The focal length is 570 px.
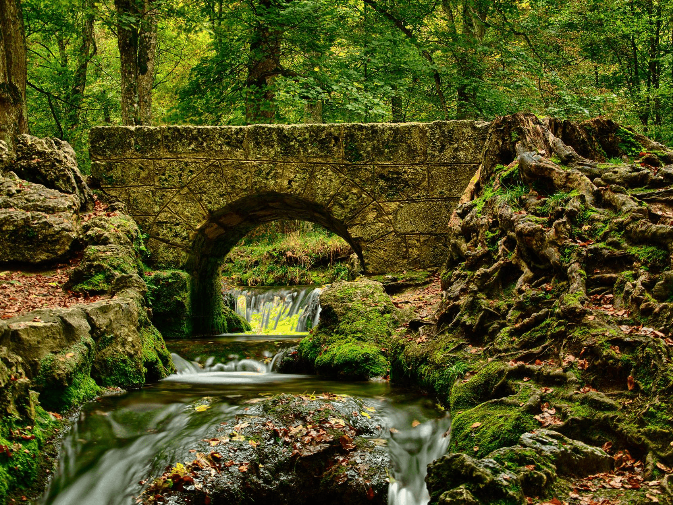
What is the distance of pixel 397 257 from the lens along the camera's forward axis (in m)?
8.84

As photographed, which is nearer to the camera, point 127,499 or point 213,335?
point 127,499

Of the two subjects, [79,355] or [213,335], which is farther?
[213,335]

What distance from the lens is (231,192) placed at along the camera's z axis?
873 cm

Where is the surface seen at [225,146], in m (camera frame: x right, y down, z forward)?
(-1.70, -1.63, 8.71)

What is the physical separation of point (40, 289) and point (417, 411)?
4541mm

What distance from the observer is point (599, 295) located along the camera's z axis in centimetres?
448

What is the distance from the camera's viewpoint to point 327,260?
54.2ft

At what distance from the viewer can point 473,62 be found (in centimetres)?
1378

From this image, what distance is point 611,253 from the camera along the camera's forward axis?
468cm

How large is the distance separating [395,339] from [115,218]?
4.48 metres

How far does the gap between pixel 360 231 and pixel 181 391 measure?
4081mm

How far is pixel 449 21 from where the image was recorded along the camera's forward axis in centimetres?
1525

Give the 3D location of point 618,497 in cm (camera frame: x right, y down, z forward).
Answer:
(142, 124, 291)

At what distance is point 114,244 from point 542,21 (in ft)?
41.9

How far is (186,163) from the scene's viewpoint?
8.78 m

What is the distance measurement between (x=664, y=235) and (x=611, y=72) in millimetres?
14988

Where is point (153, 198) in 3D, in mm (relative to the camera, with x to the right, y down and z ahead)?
(-2864, -843, 8860)

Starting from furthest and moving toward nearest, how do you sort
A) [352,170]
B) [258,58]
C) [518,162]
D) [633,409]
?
[258,58]
[352,170]
[518,162]
[633,409]

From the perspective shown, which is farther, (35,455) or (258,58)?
(258,58)

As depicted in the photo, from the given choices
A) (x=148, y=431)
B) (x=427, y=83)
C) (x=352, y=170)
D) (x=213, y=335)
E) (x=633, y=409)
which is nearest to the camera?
(x=633, y=409)

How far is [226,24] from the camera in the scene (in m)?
13.1

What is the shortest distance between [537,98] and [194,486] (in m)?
13.7
